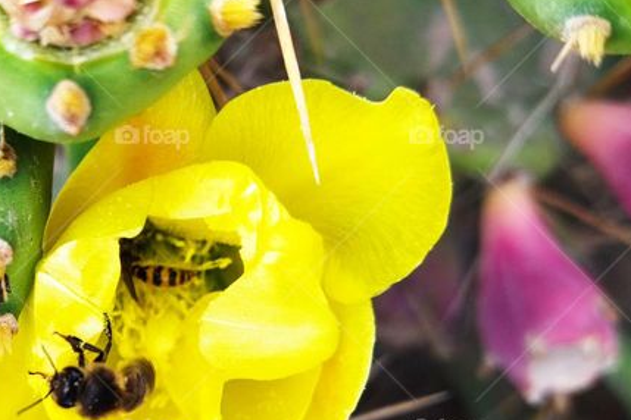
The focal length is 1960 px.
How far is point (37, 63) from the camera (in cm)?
18.0
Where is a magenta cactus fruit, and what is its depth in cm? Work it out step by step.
Location: (539, 301)
Endpoints: (497, 187), (571, 392)
Size in pixels = sqrt((571 - 497)^2 + (392 - 187)^2) = 218 px
Actual size ≈ 2.9 cm
Distance = focal length * actual size / size in pixels = 1960 * 2.9 / 218 = 26.1 cm
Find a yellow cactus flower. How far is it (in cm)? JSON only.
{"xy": [193, 313], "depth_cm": 21.1}
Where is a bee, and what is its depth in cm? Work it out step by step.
Location: (97, 381)
Endpoints: (33, 375), (153, 379)
Size in pixels = sqrt((153 - 33)^2 + (379 - 375)^2) = 120 px
Actual size ≈ 1.3 cm
Distance = focal length * actual size / size in pixels = 1960 * 1.3 / 120 = 21.2 cm
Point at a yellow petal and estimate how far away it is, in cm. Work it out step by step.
Location: (355, 176)
Endpoints: (237, 97), (434, 241)
Size in pixels = sqrt((434 - 237)^2 + (241 - 97)^2) = 244 px
Actual size ≈ 2.5 cm
Distance = focal length * actual size / size in pixels = 1960 * 2.5 / 244 = 20.1 cm
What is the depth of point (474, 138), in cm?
25.9
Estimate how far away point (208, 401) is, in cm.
19.9
